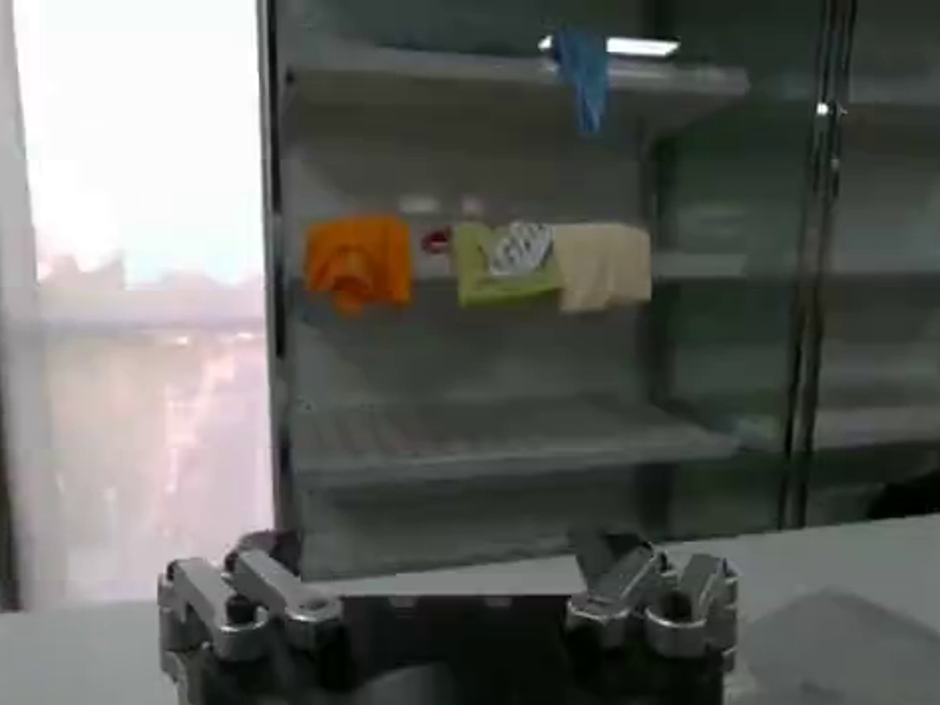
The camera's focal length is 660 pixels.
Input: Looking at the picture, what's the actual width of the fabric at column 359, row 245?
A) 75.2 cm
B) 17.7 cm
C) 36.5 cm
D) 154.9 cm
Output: B
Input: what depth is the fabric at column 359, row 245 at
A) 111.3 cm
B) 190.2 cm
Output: A
